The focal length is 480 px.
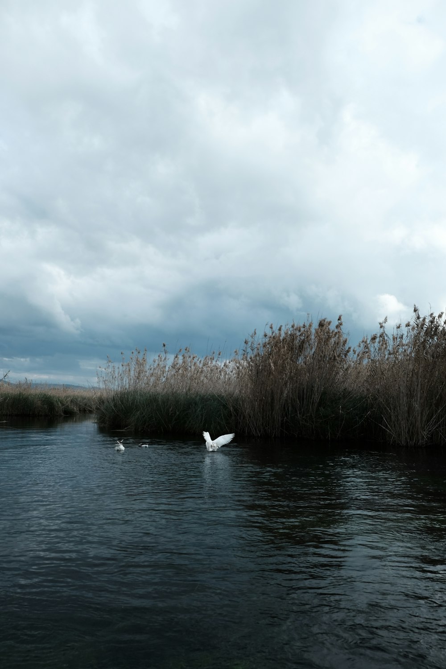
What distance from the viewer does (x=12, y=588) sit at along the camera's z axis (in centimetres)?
249

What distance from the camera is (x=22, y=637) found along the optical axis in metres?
2.02

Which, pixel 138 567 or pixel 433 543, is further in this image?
pixel 433 543

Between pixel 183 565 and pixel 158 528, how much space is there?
77 centimetres

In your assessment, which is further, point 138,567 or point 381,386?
point 381,386

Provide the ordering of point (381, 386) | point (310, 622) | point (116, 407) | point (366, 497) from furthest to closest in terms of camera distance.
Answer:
point (116, 407) → point (381, 386) → point (366, 497) → point (310, 622)

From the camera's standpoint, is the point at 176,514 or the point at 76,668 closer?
the point at 76,668

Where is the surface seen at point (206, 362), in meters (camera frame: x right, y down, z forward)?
(-0.48, 0.81, 13.83)

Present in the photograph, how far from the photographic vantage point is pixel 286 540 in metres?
3.30

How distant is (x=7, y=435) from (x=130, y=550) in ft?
28.4

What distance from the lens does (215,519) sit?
12.4 ft

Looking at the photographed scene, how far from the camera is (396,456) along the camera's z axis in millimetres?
7828

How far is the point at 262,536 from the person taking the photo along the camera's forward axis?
133 inches

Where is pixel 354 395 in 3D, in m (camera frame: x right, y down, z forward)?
(2.85, 1.32, 10.33)

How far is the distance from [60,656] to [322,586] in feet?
4.36

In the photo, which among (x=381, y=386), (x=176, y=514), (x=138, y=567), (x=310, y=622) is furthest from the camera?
(x=381, y=386)

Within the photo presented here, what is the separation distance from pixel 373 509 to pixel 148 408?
8.51 meters

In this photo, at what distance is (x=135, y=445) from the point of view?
8.72 m

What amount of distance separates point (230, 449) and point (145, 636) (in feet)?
20.8

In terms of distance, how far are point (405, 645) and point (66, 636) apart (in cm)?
141

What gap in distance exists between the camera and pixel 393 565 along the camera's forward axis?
2.84 metres

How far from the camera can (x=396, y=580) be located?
2617 mm

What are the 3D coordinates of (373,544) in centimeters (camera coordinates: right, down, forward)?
(101, 141, 321)
